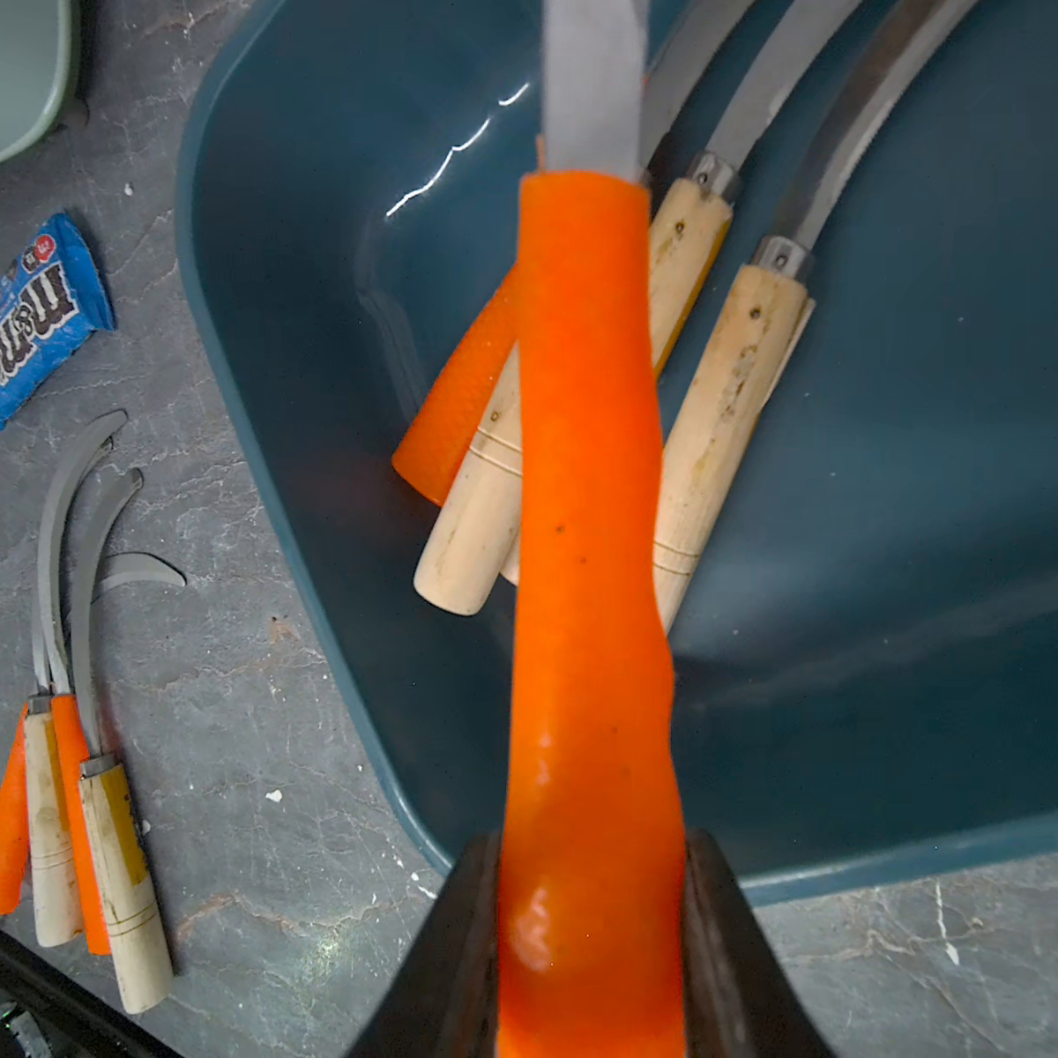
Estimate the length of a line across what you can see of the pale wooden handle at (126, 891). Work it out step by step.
Real size ≈ 12.7 cm
Edges: (101, 773), (151, 1006)
Apparent size = √((151 - 101)² + (1006 - 773)²) = 238 px
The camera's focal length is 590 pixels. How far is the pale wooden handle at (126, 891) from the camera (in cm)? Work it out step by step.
Distance from the camera = focal length × real size / apparent size = 590 × 12.7 / 238 = 31.5 cm
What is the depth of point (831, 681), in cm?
18.4
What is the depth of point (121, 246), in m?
0.298
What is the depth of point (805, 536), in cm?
18.3
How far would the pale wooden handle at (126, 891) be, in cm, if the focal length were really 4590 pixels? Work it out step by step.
Distance from the camera = focal length × real size / apparent size = 4590 × 12.7 / 238 = 244.9 cm
